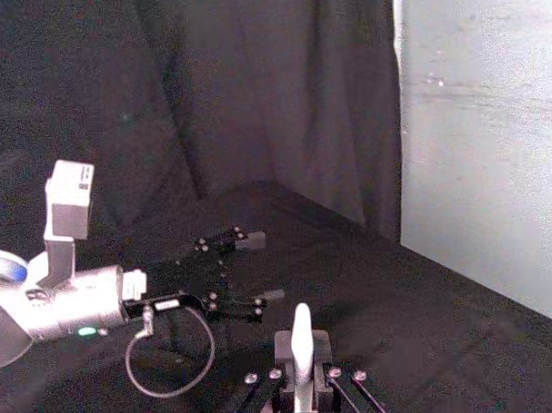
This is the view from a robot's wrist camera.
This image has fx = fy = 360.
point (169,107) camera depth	0.72 metres
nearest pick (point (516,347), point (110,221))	point (516,347)
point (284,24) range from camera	0.73 metres
